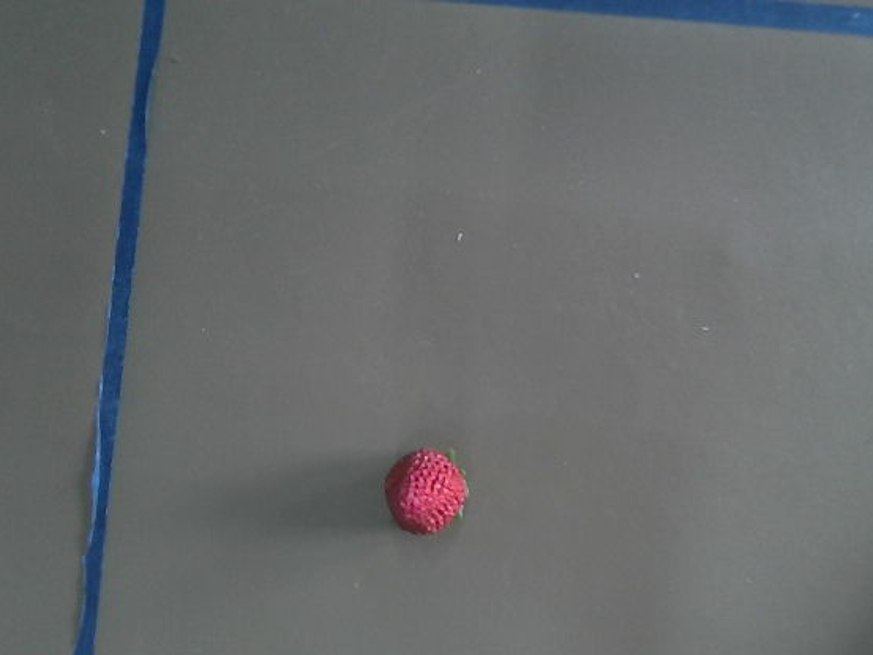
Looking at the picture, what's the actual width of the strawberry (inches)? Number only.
1.2
